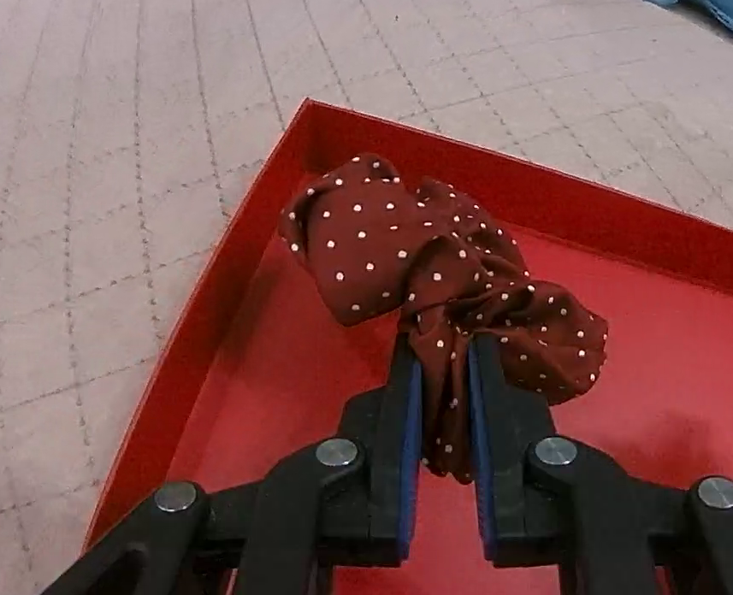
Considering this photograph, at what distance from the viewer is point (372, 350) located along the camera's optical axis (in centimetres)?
17.7

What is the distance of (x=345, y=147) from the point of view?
0.652ft

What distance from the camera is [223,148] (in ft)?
0.733

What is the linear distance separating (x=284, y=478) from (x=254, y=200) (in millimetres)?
108

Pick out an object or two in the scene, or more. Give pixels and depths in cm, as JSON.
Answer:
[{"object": "dark red dotted scrunchie", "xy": [416, 264], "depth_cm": 11.6}]

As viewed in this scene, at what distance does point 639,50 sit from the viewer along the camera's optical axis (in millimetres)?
298

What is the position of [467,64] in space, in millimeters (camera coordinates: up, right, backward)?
(128, 54, -266)

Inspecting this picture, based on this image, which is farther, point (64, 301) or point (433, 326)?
point (64, 301)

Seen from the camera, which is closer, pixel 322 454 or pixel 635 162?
pixel 322 454

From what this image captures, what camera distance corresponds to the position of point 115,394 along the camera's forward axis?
166mm

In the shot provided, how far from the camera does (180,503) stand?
76 millimetres

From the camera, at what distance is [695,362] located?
182 millimetres

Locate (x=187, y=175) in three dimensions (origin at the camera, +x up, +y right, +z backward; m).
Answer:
(0.050, -0.079, -0.214)

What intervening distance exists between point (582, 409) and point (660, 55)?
0.276 meters

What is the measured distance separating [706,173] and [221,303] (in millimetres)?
255

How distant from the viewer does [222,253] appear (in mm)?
155

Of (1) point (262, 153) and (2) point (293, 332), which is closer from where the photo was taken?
(2) point (293, 332)

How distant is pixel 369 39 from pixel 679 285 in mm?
210
